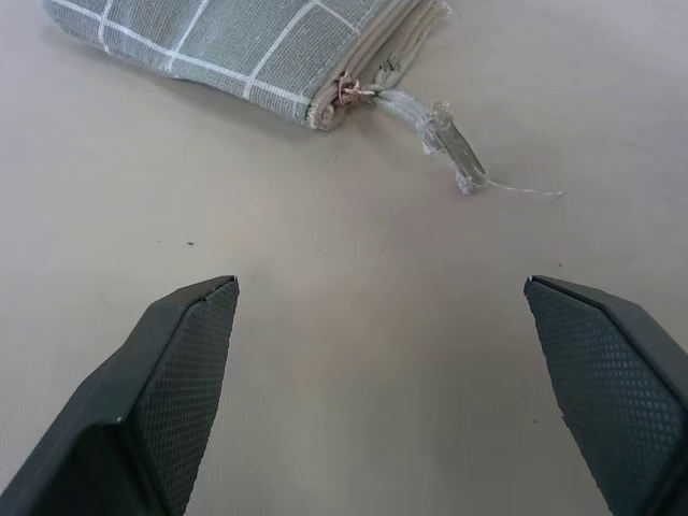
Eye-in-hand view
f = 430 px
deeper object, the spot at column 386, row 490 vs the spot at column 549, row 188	The spot at column 549, row 188.
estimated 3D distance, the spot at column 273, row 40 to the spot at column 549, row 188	10.3 centimeters.
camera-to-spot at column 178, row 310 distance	7.4 centimeters.
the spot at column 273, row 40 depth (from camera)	14.3 centimeters.
